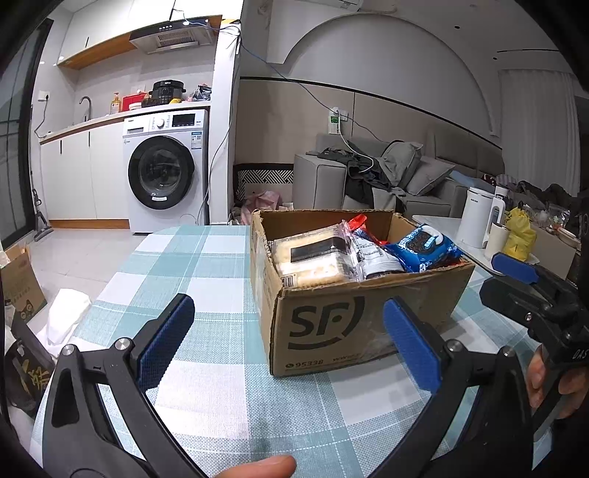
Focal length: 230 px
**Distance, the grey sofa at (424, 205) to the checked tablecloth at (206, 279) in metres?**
~1.78 meters

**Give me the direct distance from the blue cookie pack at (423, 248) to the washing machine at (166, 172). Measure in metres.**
~1.79 meters

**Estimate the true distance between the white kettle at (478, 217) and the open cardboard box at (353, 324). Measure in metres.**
~1.01 meters

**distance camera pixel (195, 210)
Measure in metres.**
~1.71 meters

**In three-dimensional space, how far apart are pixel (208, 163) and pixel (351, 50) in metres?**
~1.92 meters

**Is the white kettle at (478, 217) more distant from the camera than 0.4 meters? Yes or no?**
Yes

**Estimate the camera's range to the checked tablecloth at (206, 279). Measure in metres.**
~0.36 meters

